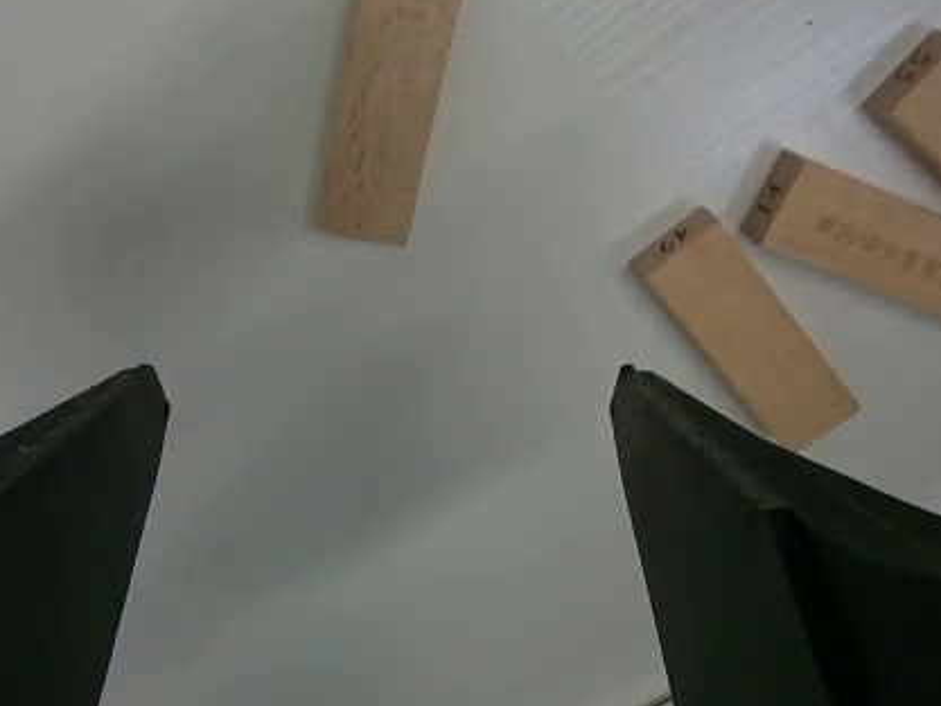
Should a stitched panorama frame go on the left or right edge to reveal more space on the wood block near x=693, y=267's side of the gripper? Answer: Right
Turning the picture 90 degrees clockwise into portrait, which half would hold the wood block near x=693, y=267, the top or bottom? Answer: Bottom
